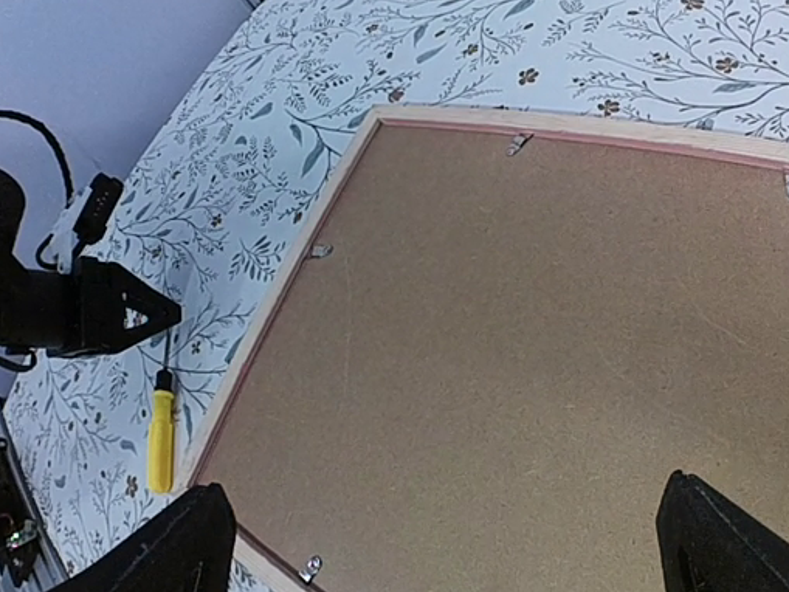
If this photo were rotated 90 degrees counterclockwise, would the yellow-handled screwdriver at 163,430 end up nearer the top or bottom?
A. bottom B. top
A
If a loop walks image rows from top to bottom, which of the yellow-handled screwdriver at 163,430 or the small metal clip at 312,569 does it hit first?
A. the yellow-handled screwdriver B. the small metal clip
A
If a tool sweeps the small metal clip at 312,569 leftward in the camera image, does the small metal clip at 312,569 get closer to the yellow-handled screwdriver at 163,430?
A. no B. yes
B
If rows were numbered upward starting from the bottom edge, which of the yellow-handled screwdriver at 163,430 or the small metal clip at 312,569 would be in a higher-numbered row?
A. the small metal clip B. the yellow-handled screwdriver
B
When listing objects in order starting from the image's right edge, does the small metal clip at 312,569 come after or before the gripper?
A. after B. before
A
